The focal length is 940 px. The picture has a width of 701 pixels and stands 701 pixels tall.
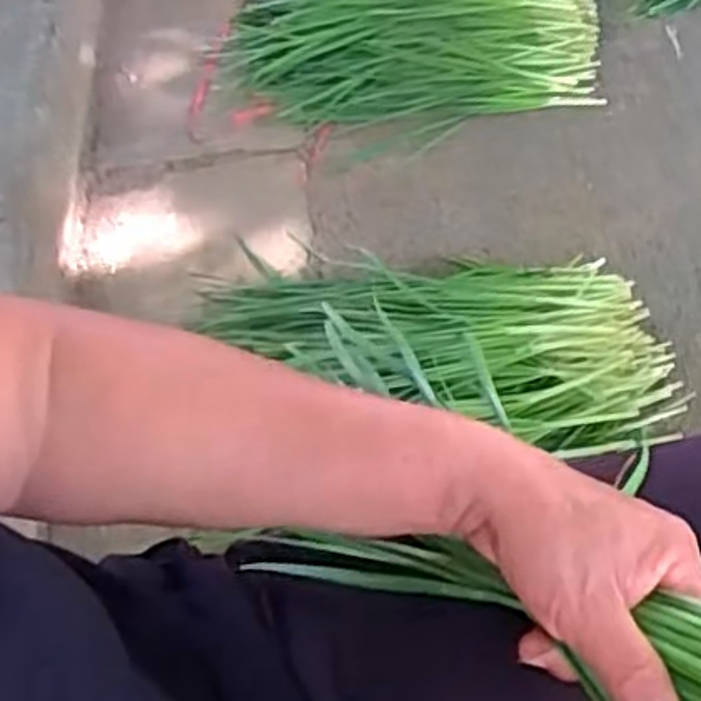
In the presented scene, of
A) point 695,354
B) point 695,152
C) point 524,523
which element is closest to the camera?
point 524,523

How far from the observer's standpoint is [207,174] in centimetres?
114.1

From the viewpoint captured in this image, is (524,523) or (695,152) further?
(695,152)

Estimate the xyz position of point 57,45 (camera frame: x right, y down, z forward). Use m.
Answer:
(-0.343, -0.366, 1.149)

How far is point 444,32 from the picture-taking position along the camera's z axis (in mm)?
1119

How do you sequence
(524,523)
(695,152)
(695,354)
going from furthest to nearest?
(695,152) → (695,354) → (524,523)

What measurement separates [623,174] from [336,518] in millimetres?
750

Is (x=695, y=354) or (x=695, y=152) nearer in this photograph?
(x=695, y=354)

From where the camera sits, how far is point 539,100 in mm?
1091

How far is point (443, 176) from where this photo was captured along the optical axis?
3.517ft

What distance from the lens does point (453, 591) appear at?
42.0cm

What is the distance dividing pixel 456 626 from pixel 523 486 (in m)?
0.106

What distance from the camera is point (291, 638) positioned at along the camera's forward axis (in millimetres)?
452

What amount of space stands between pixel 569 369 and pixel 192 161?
544mm

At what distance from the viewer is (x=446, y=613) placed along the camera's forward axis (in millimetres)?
451

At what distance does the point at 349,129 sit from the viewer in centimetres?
112.7

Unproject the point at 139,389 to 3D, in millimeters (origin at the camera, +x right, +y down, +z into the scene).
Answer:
(-80, 13, 393)

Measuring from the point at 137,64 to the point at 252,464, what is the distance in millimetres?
984

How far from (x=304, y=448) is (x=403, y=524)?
52 mm

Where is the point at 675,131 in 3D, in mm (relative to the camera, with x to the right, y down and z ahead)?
(384, -258, 1052)

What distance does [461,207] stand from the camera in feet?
3.450

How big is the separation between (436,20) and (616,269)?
393mm
